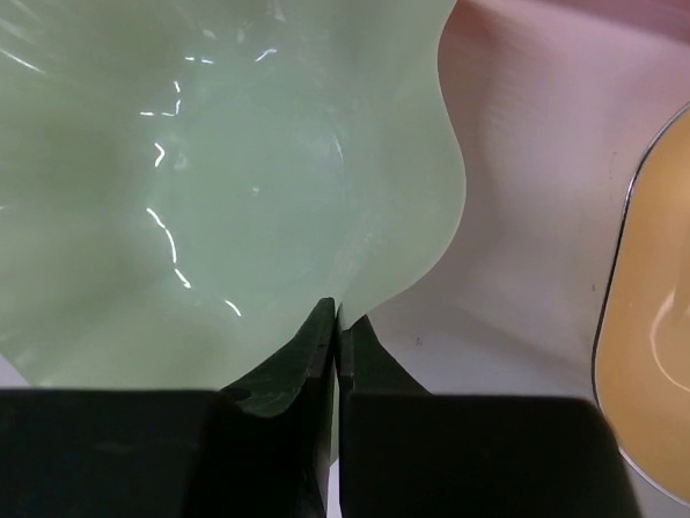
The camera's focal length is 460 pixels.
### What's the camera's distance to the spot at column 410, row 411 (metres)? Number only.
0.033

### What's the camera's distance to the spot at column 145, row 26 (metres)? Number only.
0.205

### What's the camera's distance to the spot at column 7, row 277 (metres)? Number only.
0.203

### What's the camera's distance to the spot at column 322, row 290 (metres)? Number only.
0.206

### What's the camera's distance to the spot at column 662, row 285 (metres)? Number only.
0.164

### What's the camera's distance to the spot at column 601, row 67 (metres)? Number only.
0.163

